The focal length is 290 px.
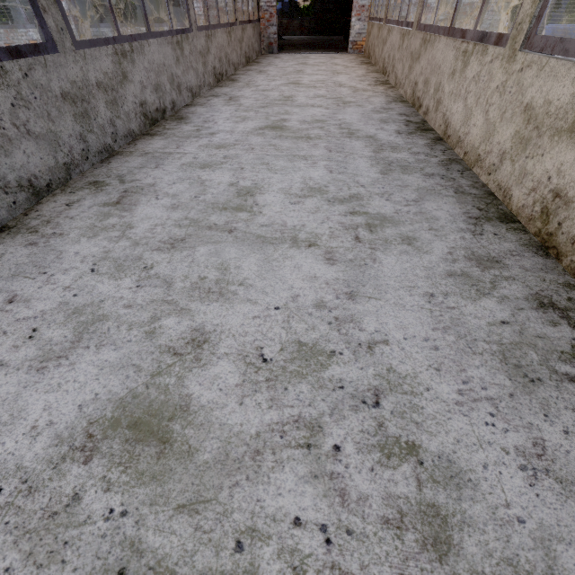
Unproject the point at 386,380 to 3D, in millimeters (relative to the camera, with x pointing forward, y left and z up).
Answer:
(1089, -376, -352)

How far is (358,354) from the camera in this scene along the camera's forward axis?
1174 mm

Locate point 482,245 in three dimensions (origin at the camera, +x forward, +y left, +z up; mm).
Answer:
(1707, -1160, 248)

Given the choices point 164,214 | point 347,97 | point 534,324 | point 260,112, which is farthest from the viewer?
point 347,97

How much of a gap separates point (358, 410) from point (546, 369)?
77 centimetres

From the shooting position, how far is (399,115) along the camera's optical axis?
3863mm

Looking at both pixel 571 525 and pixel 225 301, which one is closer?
pixel 571 525

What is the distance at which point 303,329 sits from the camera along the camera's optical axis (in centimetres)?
127

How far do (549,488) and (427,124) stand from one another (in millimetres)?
3868

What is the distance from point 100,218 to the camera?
198cm

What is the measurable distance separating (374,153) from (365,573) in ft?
9.91

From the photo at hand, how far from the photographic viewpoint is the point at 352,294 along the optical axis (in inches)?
56.1

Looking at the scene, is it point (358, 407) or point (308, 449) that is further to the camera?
point (358, 407)

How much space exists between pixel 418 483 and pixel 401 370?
1.23 feet

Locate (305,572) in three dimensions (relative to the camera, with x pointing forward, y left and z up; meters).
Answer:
(0.72, -0.04, -0.71)

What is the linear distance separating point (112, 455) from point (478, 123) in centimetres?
331

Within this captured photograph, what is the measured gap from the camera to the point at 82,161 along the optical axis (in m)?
2.55

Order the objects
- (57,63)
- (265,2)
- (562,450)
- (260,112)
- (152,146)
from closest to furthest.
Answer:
(562,450)
(57,63)
(152,146)
(260,112)
(265,2)

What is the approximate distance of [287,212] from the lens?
201cm

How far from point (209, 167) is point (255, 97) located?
9.83ft

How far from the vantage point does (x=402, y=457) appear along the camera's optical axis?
90 cm

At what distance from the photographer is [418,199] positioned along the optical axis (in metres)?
2.14

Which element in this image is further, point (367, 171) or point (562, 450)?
point (367, 171)
